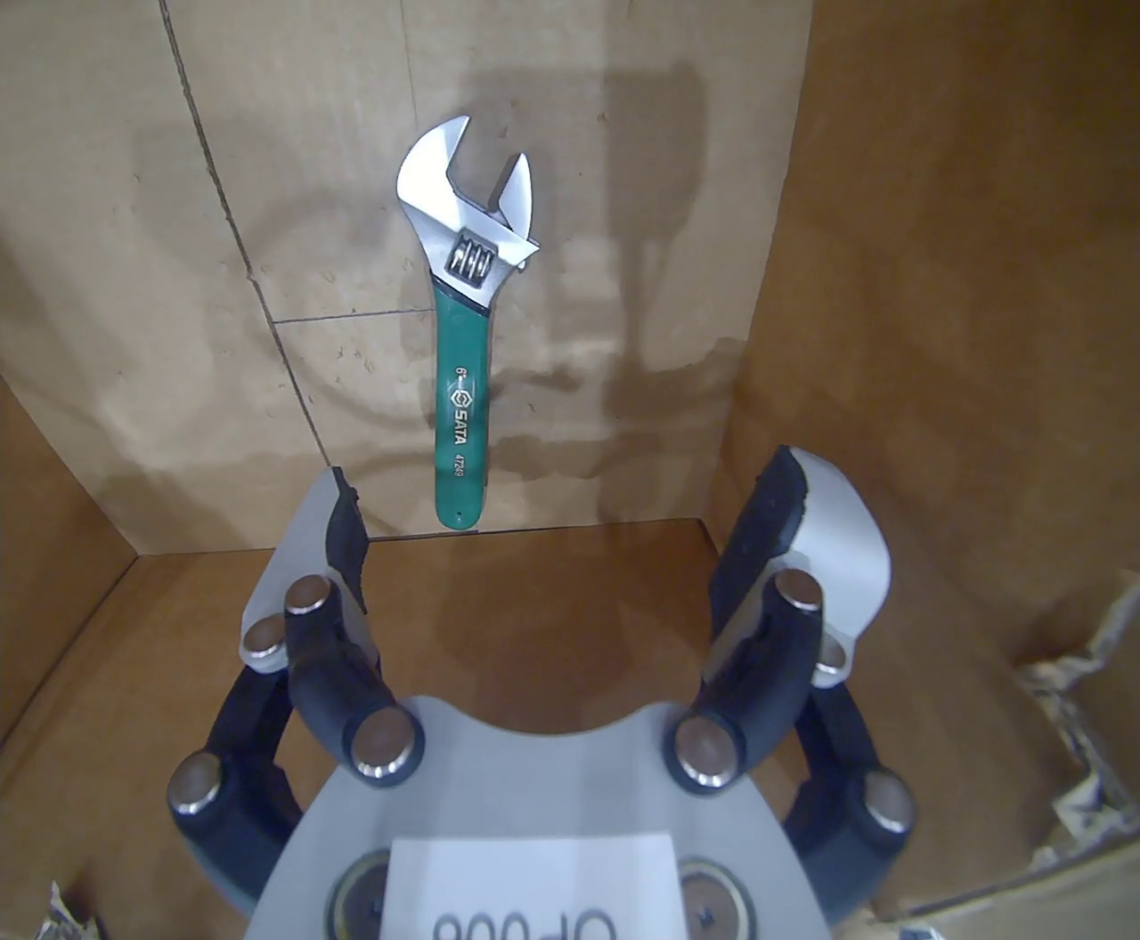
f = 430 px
**How much jaw opening does the green handle require (centimeters)?**
2.0 centimetres.

**How far is the green handle from me, looking through this camera (centimeters)?**
14.6 centimetres.

